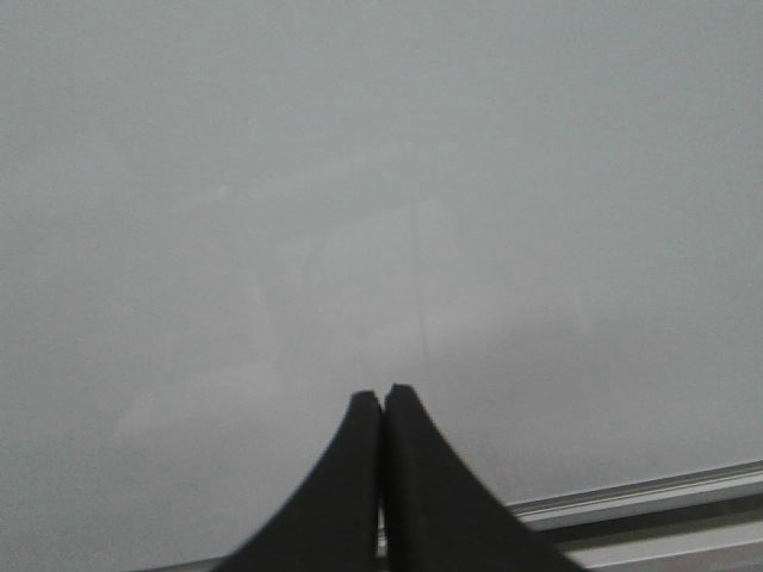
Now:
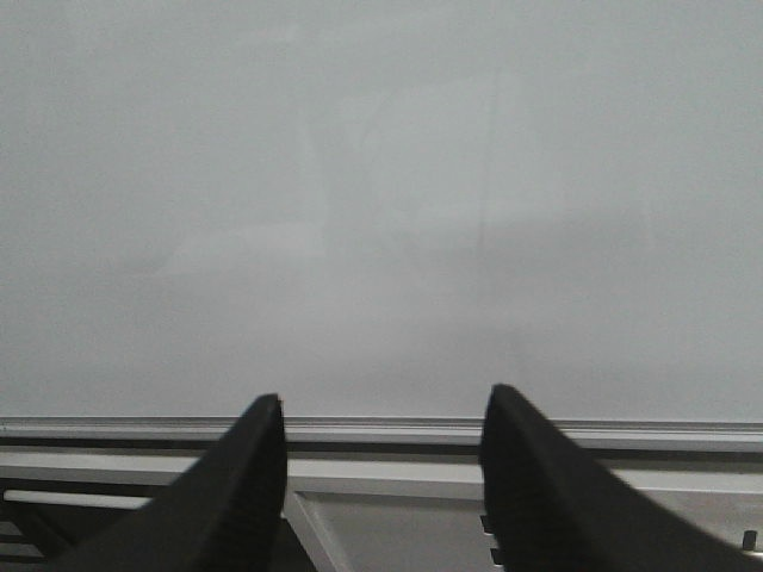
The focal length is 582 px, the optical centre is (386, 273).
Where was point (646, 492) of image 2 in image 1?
[617, 565]
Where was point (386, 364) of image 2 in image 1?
hidden
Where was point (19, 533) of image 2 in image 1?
out of view
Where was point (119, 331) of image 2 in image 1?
[71, 489]
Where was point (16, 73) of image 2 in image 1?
out of view
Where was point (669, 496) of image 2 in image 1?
[639, 565]
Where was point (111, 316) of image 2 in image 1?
[62, 474]
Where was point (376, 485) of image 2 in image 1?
out of view
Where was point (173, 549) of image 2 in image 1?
on the gripper
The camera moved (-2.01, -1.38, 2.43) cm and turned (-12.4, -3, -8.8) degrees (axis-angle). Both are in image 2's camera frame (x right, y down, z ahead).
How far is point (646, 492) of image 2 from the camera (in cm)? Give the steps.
Same point in image 1: (617, 565)
Lens distortion: small
Corrected for the turn = (617, 565) rotated by (12.4, 3, 8.8) degrees = (596, 456)
Shift in x = 596 − 646 = -50 px
Pixels from centre = 596 − 386 = 210 px
Depth = (focal length × move right − pixels from centre × move ahead) / shift = (582 × (-2.01) − 210 × 2.43) / (-50) = (-1169.82 − 510.3) / (-50) = -1680.12 / (-50) = 33.6 cm
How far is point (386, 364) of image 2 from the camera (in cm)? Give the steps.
Same point in image 1: hidden, so can't triangulate
Depth by eye ≈ 33.0 cm
